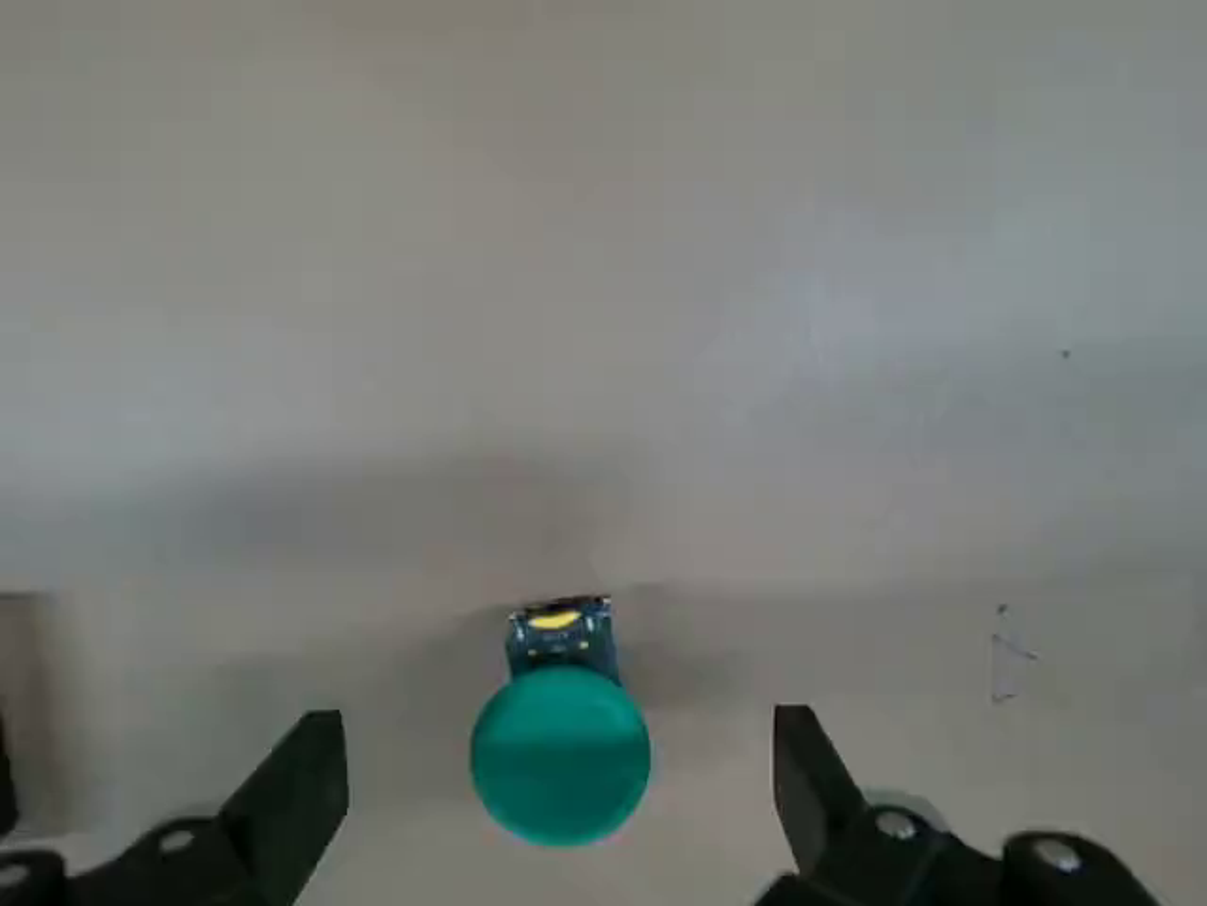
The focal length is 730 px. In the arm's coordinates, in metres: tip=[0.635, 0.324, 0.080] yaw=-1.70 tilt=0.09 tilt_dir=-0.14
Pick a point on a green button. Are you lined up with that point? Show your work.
Green button: pixel (561, 748)
Spot straight below the gripper: (566, 708)
Error right in the image ~ -0.001 m
Error up in the image ~ -0.009 m
Image right, in the arm's axes = (cos(yaw), sin(yaw)) = (cos(-1.70), sin(-1.70)) = (-0.129, -0.992)
Image up, in the arm's axes = (-sin(yaw), cos(yaw)) = (0.992, -0.129)
Move = error right * image right + error up * image up = -0.001 * (-0.129, -0.992) + (-0.009) * (0.992, -0.129) = (-0.009, 0.002) m
Goal = tip + move = (0.635, 0.324) + (-0.009, 0.002) = (0.626, 0.326) m
Length of the move = sqrt((-0.009)**2 + 0.002**2) = 0.009 m
Lined up (within 0.02 m)? 0.009 < 0.02, so yes
